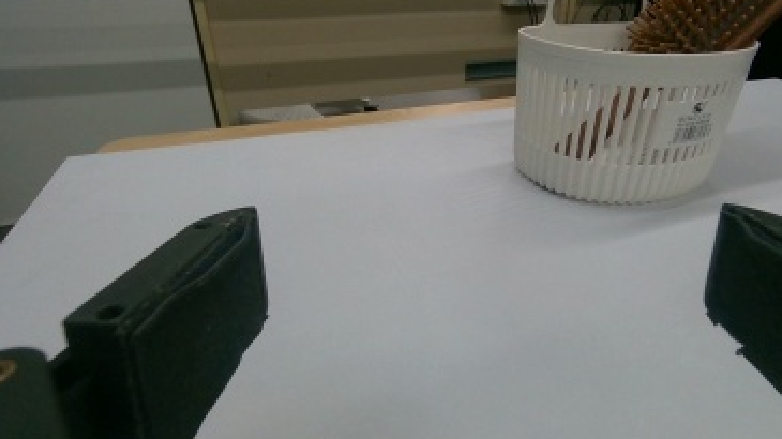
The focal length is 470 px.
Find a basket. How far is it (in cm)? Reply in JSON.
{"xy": [624, 131], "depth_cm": 28.3}
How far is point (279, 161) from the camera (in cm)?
36.8
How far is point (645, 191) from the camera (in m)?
0.305
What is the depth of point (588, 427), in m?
0.168
